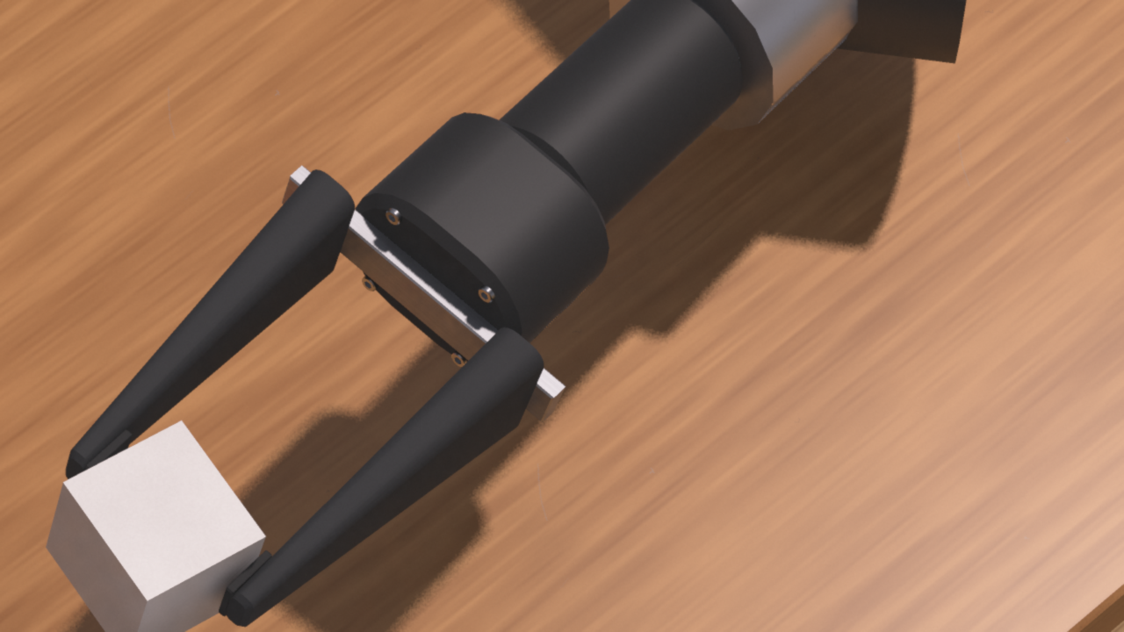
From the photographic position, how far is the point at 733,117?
130.3cm

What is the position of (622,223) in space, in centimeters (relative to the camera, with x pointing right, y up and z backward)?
(1.9, 2.9, -137.6)

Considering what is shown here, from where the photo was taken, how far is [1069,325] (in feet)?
4.467

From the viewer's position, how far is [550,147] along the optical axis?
1240mm

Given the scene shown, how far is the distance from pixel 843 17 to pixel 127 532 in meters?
0.285

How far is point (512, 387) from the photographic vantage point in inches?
47.28

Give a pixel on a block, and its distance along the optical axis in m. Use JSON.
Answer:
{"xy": [153, 535], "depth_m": 1.152}

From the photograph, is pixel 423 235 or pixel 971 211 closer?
pixel 423 235

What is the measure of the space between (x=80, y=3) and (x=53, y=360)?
0.129 meters

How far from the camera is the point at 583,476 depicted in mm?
1335

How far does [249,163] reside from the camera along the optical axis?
1385 millimetres

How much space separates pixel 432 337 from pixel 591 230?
0.184 ft

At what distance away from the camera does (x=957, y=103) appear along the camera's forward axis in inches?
55.08

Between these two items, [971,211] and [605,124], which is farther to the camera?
[971,211]

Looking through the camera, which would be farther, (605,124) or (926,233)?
(926,233)

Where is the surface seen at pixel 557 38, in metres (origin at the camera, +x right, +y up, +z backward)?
(-0.002, 0.089, -1.408)

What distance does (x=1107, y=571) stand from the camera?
4.337 ft

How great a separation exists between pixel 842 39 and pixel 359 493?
0.761ft
